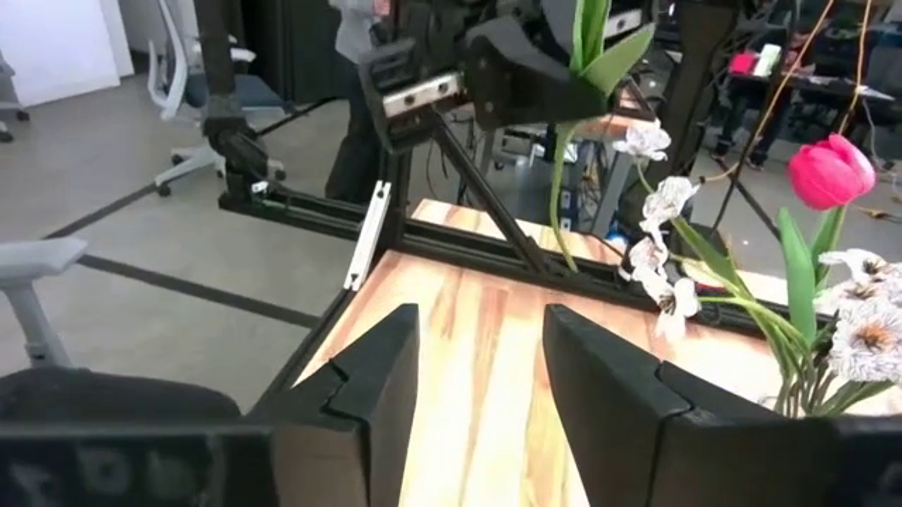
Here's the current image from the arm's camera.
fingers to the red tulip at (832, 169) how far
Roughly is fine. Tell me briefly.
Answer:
About 0.30 m from the red tulip at (832, 169).
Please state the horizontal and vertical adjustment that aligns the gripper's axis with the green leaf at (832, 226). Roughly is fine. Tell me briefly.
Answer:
Move 0.25 m right and 0.04 m down.
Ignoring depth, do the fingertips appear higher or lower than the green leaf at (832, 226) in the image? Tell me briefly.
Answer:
In the image, the fingertips appear lower than the green leaf at (832, 226).
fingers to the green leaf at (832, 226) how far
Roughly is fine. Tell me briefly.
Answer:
About 0.32 m from the green leaf at (832, 226).
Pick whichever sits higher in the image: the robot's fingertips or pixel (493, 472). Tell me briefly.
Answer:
In the image, the robot's fingertips appear higher than pixel (493, 472).
